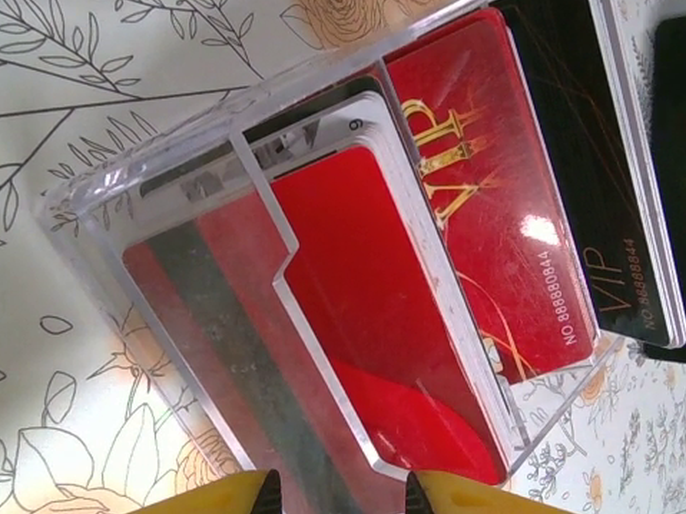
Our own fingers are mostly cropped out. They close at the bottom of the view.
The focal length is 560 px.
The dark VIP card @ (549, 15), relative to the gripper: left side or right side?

right

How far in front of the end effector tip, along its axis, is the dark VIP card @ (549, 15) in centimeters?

5

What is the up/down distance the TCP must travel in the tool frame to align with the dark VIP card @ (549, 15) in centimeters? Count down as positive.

-7

